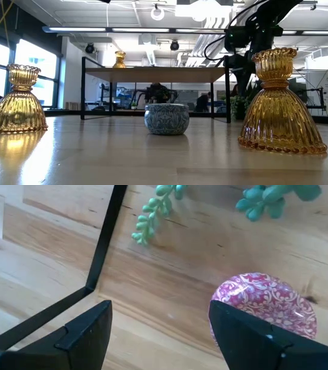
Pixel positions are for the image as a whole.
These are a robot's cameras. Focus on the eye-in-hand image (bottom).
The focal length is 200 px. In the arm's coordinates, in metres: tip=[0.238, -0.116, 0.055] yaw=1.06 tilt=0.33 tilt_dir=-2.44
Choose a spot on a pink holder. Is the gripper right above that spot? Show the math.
Pink holder: at (266, 307)
Where the gripper would land: (182, 277)
Error right in the picture ≈ 0.057 m
Error up in the picture ≈ -0.004 m
Picture right, in the arm's axes = (cos(yaw), sin(yaw)) = (cos(1.06), sin(1.06)) = (0.489, 0.872)
Picture up, in the arm's axes = (-sin(yaw), cos(yaw)) = (-0.872, 0.489)
Move = error right · picture right + error up · picture up = 0.057 · (0.489, 0.872) + (-0.004) · (-0.872, 0.489) = (0.031, 0.048) m
Goal = tip + move = (0.238, -0.116) + (0.031, 0.048) = (0.269, -0.068) m
Length of the move = √(0.031² + 0.048²) = 0.057 m
Lined up (within 0.02 m)? 0.057 ≥ 0.02, so no
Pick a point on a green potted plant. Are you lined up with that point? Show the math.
Green potted plant: at (159, 201)
Where the gripper would land: (182, 277)
Error right in the picture ≈ -0.018 m
Error up in the picture ≈ 0.062 m
Picture right, in the arm's axes = (cos(yaw), sin(yaw)) = (cos(1.06), sin(1.06)) = (0.489, 0.872)
Picture up, in the arm's axes = (-sin(yaw), cos(yaw)) = (-0.872, 0.489)
Move = error right · picture right + error up · picture up = -0.018 · (0.489, 0.872) + 0.062 · (-0.872, 0.489) = (-0.063, 0.015) m
Goal = tip + move = (0.238, -0.116) + (-0.063, 0.015) = (0.175, -0.101) m
Length of the move = √((-0.063)² + 0.015²) = 0.065 m
Lined up (within 0.02 m)? 0.065 ≥ 0.02, so no
